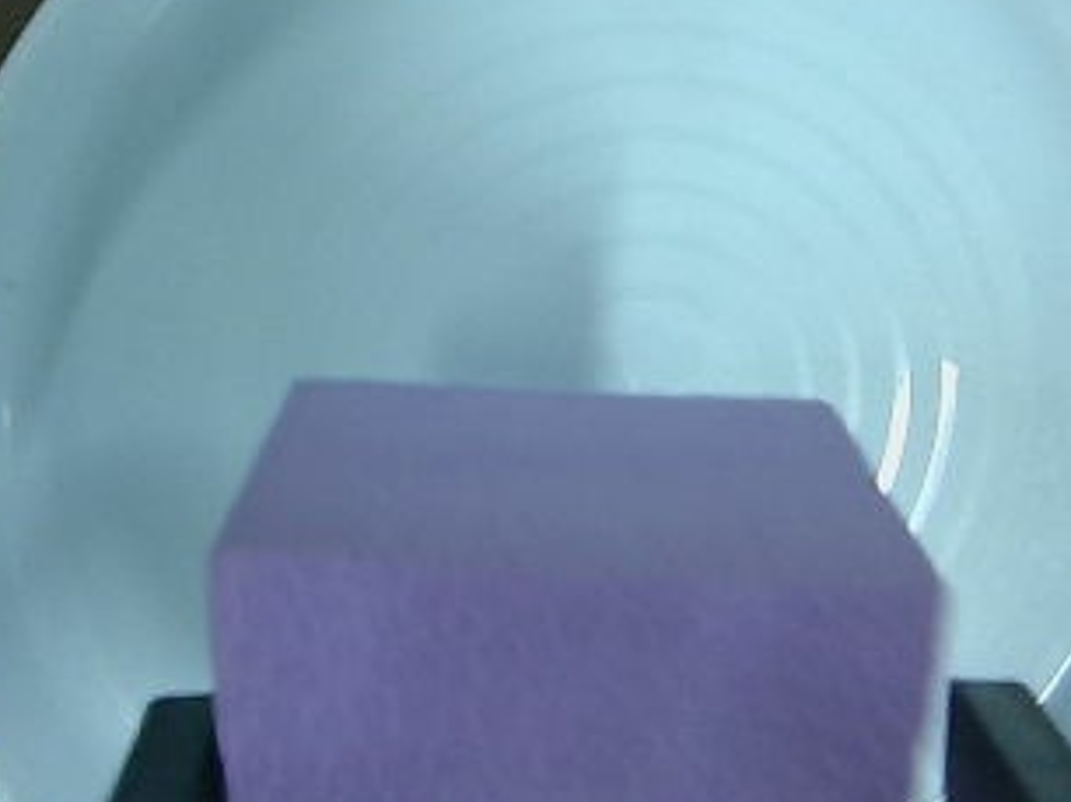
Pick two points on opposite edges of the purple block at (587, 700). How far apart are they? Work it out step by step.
Physical size: about 6.0 cm
Endpoints: (215, 700), (936, 700)
Apparent size = 936 - 215 = 721 px
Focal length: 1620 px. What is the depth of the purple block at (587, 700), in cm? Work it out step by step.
Depth = focal length * physical size / apparent size = 1620 * 6.0 / 721 = 13.5 cm
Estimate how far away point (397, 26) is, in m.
0.206
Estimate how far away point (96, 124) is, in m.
0.198
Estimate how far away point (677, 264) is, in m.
0.217
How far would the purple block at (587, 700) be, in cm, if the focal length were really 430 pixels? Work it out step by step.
Depth = focal length * physical size / apparent size = 430 * 6.0 / 721 = 3.6 cm
